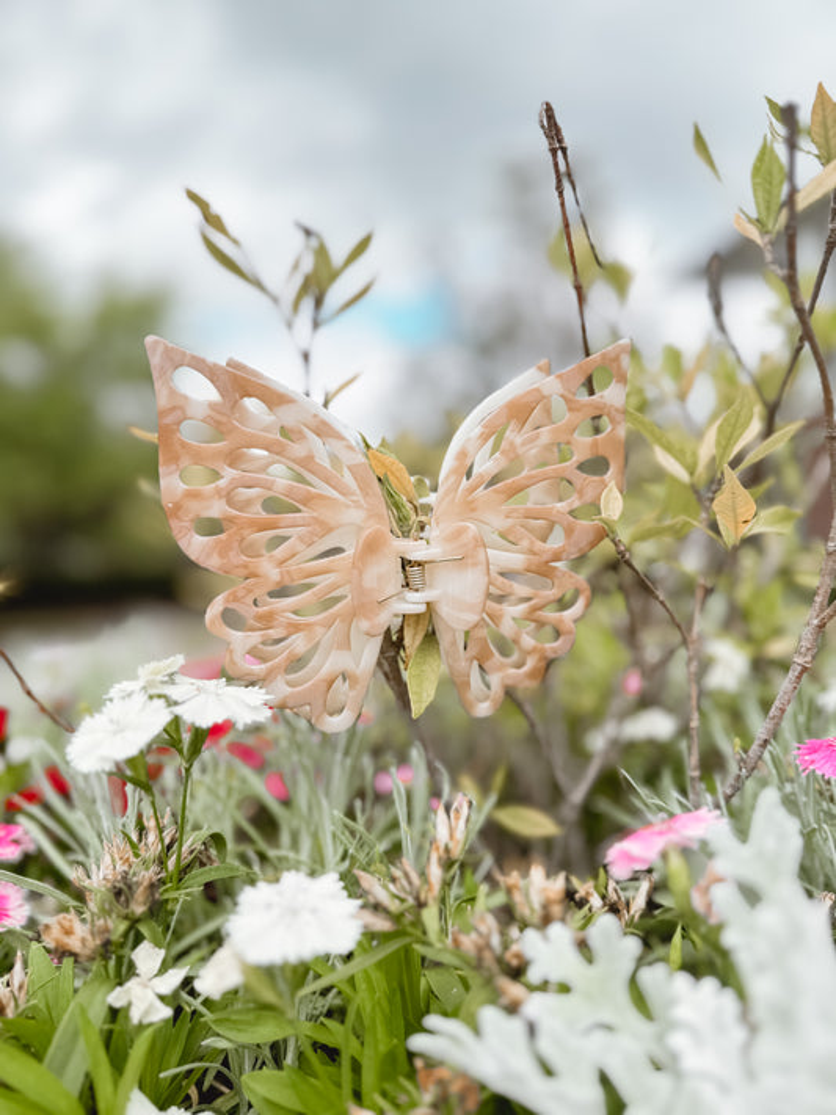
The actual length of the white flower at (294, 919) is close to 2.9 centimetres.
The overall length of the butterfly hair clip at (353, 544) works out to 12.5 centimetres.
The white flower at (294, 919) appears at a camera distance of 26.2 centimetres.
